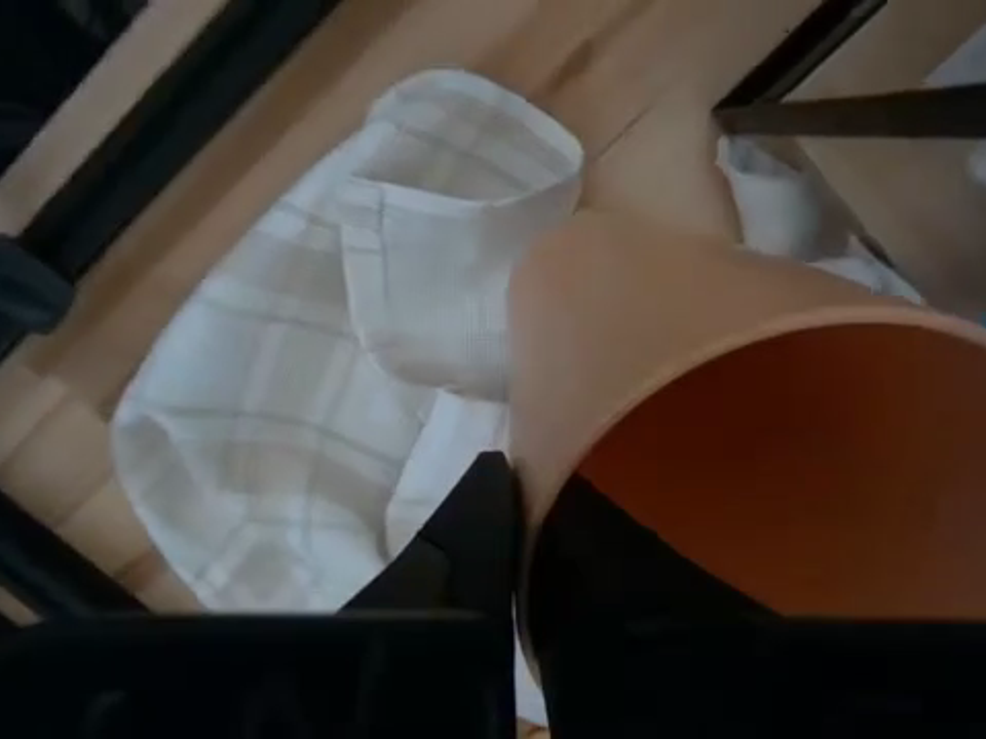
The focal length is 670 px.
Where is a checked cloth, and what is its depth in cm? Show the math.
Location: (337, 370)
Opposite edges: (169, 559), (566, 131)
Size in the image = √((566 - 169)² + (559 - 131)²) = 584 px
Physical size ≈ 21.6 cm
Depth = focal length × physical size / size in the image = 670 × 21.6 / 584 = 24.8 cm
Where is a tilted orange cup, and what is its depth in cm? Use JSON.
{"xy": [789, 452], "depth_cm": 14.1}
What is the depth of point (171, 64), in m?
0.21
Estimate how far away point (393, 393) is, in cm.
24.1
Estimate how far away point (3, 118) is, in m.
0.26
